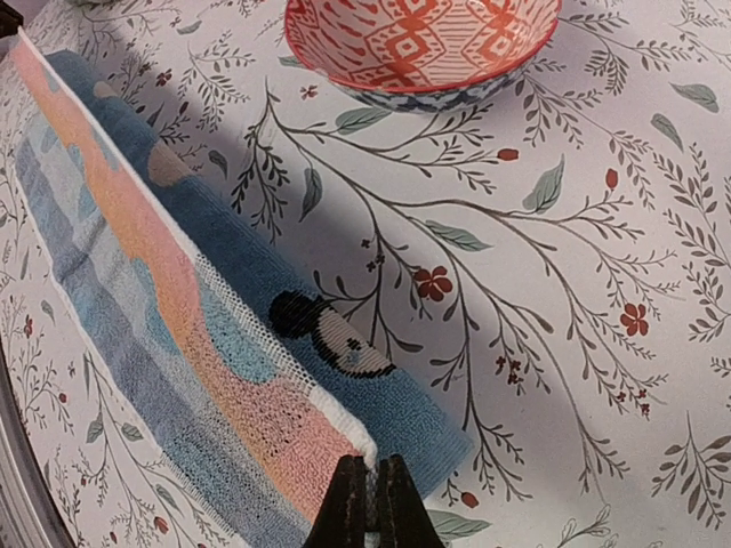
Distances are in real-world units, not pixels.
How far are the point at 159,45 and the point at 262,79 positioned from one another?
0.135 metres

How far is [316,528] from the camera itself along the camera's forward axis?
62mm

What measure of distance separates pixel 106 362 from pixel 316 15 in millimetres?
225

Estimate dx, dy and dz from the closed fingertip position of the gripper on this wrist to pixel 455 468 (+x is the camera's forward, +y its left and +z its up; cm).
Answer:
(4.4, -3.3, -2.5)

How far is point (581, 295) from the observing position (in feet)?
0.474

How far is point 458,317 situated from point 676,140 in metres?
0.143

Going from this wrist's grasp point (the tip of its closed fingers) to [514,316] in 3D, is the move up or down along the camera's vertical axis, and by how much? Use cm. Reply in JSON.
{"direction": "up", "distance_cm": 3.4}

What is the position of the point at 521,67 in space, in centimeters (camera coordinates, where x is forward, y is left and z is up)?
(11.7, -5.5, 7.2)

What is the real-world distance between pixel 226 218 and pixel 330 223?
0.052m

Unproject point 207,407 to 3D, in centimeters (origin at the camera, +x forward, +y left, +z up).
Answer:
(17.3, 7.8, -6.6)

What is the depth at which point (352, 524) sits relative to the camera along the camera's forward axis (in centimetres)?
6.6

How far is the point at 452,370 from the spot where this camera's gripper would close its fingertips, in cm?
6.9

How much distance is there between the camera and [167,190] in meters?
0.194

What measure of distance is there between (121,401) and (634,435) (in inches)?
10.38

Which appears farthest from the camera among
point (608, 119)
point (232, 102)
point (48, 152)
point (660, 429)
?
point (48, 152)

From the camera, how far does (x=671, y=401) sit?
0.409ft

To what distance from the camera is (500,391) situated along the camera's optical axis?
0.479 feet

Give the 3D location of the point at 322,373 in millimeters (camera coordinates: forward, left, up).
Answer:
(147, 17, -40)

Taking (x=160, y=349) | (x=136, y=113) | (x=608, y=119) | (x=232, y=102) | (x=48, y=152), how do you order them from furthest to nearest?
(x=48, y=152)
(x=136, y=113)
(x=232, y=102)
(x=160, y=349)
(x=608, y=119)

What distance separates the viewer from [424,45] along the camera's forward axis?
6.91 inches

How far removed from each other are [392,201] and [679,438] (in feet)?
0.558

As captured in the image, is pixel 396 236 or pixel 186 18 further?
pixel 186 18

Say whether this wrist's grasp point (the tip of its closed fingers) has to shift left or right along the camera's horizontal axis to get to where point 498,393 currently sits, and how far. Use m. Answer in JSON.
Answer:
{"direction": "right", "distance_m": 0.052}

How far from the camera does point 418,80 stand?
0.561 feet

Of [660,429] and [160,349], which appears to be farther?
[160,349]

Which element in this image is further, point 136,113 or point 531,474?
point 136,113

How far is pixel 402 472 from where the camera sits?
80 millimetres
